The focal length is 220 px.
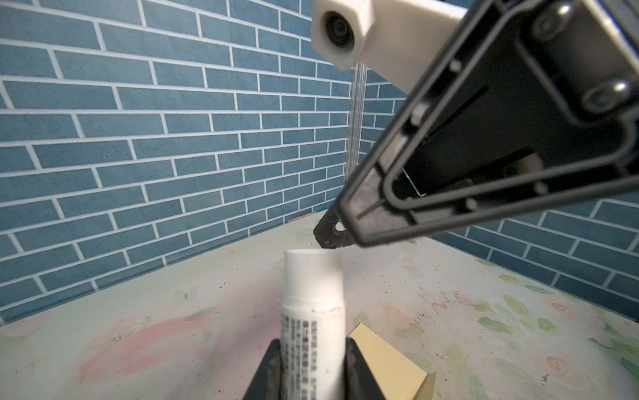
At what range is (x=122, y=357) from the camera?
0.324 meters

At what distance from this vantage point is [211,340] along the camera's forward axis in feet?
1.142

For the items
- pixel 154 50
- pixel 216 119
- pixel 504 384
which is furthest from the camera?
pixel 216 119

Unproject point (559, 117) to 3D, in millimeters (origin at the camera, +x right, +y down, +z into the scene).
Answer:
(66, -25, 60)

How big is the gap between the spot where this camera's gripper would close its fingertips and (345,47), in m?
0.151

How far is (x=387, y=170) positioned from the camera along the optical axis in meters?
0.063

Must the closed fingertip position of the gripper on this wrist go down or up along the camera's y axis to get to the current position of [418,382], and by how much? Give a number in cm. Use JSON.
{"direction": "down", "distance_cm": 15.4}

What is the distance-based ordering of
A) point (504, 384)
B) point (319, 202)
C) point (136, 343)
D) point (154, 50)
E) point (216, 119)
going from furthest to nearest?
point (319, 202), point (216, 119), point (154, 50), point (136, 343), point (504, 384)

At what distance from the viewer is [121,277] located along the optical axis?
48.7 centimetres

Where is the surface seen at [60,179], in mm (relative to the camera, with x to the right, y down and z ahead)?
(-427, -64, 381)

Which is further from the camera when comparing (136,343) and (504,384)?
(136,343)

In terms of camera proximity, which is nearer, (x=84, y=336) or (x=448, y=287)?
(x=84, y=336)

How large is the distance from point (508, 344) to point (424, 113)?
0.458 metres

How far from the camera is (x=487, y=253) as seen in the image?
1.968 ft

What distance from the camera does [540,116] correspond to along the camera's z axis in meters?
0.063

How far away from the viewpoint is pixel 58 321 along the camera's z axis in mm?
375

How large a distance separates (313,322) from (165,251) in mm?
571

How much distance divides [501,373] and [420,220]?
40.1cm

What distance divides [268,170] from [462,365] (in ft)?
1.858

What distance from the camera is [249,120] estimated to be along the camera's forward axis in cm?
55.6

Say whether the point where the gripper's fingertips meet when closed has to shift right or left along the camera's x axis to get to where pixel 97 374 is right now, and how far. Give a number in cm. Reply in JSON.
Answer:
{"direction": "left", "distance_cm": 29.0}

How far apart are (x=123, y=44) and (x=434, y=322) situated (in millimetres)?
691

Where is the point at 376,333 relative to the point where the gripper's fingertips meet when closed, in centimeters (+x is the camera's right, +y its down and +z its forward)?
(10.8, 12.4, 27.1)

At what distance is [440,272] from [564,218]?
27.5 centimetres

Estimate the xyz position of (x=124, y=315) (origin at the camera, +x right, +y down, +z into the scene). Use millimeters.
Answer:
(-325, 155, 388)

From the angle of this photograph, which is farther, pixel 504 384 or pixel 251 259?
pixel 251 259

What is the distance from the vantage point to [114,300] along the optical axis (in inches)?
16.34
